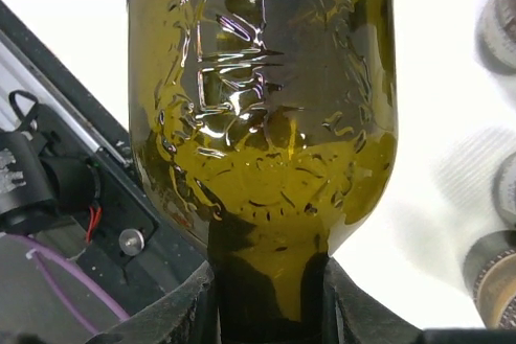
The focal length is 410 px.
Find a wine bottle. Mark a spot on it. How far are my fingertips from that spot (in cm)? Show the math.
Where the fingertips would meet: pixel (274, 260), depth ≈ 14.9 cm
Wine bottle: pixel (262, 73), depth ≈ 8.5 cm
Ahead = object depth − fingertip depth = 8.5 − 14.9 = -6.4 cm
Right of the fingertips ≈ 0.0 cm
Down from the fingertips ≈ -4.7 cm
Straight-line distance = √(ahead² + right² + down²) = √((-6.4)² + 0.0² + (-4.7)²) = 7.9 cm
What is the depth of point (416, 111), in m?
0.366
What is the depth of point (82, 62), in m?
0.444
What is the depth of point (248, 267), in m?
0.102
